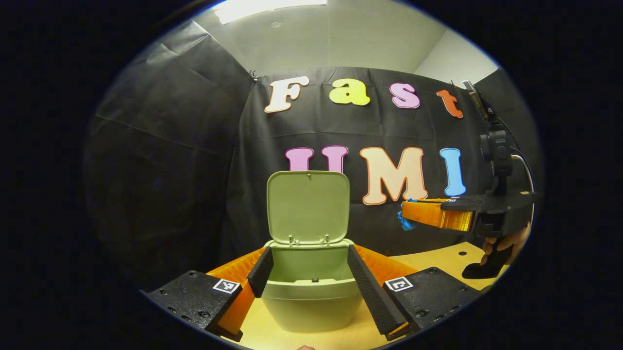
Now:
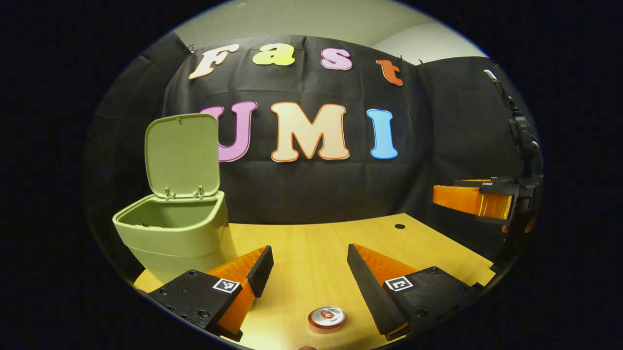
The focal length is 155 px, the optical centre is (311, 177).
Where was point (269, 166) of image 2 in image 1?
[359, 208]
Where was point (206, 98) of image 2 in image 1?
[291, 137]
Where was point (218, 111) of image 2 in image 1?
[307, 153]
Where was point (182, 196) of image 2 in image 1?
[307, 243]
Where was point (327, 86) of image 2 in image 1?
[404, 128]
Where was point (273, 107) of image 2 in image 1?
[362, 152]
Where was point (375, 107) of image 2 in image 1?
[446, 146]
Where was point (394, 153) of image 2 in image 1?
[463, 190]
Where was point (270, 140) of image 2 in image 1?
[360, 184]
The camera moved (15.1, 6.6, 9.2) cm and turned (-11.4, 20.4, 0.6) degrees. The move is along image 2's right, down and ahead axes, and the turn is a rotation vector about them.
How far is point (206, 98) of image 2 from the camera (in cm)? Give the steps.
In image 1: (291, 137)
Lens distortion: too large to triangulate
Estimated depth ≈ 53.6 cm
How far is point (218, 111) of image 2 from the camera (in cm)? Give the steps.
In image 1: (307, 153)
Lens distortion: too large to triangulate
Estimated depth ≈ 55.9 cm
